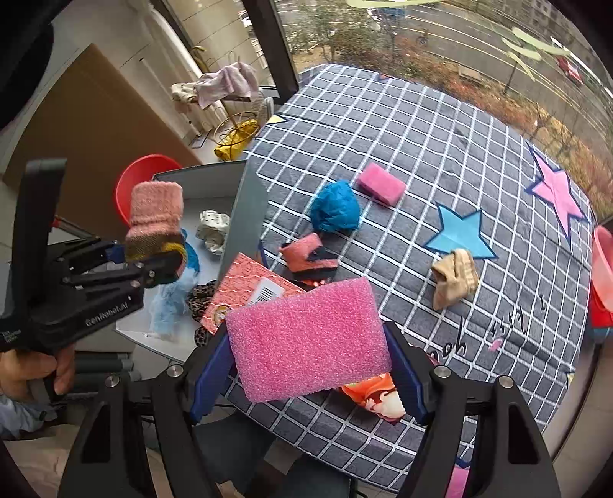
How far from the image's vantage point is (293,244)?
302 millimetres

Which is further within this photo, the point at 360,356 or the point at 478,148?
the point at 478,148

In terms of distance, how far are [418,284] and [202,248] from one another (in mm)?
359

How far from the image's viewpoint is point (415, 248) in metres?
0.326

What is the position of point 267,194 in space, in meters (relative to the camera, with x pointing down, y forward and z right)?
(-0.113, 0.383, -0.069)

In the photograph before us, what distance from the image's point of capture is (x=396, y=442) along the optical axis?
0.250 metres

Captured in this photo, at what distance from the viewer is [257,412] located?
29.3 cm

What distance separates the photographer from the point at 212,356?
0.086 m

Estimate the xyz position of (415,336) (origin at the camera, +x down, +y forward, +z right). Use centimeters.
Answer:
(10.3, 29.4, 14.8)

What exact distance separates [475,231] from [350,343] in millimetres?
339

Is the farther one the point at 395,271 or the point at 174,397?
the point at 395,271

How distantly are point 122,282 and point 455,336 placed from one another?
381 millimetres

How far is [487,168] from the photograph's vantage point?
33.1 cm

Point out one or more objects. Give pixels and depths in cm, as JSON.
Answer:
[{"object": "dotted white cloth", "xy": [213, 229], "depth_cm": 33.8}, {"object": "pink sponge", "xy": [306, 337], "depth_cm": 10.2}]

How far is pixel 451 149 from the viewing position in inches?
13.91

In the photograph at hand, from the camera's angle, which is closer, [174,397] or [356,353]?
[174,397]

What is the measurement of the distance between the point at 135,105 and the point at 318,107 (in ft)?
2.286

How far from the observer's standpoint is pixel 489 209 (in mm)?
312
